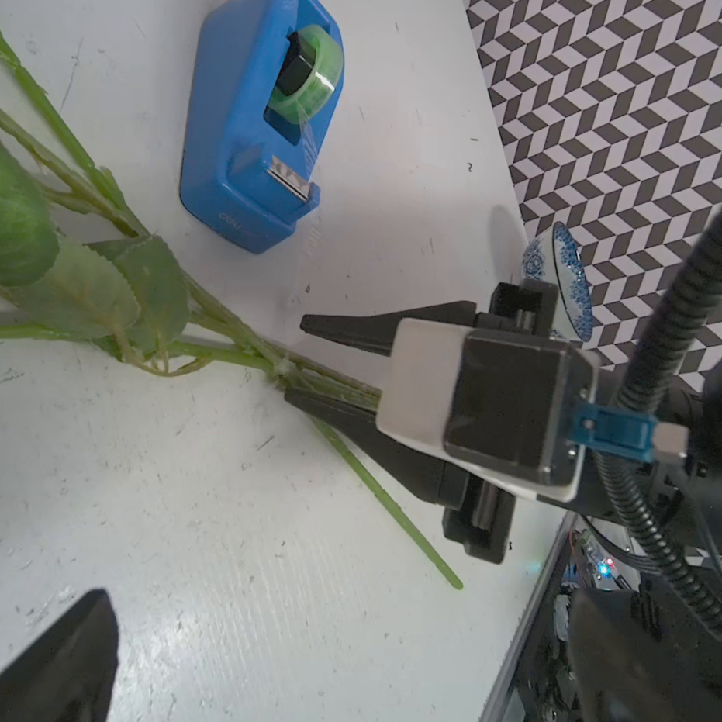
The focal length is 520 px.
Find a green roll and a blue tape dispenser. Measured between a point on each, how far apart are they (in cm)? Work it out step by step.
Green roll: at (317, 55), depth ≈ 22.9 cm
Blue tape dispenser: at (271, 58), depth ≈ 22.5 cm
Difference in the image plane ≈ 2.1 cm
Depth difference = 22.9 − 22.5 = 0.4 cm
Distance = √(difference in the image plane² + depth difference²) = √(2.1² + 0.4²) = 2.1 cm
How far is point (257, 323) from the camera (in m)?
0.25
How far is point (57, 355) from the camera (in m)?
0.17
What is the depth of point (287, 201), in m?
0.23
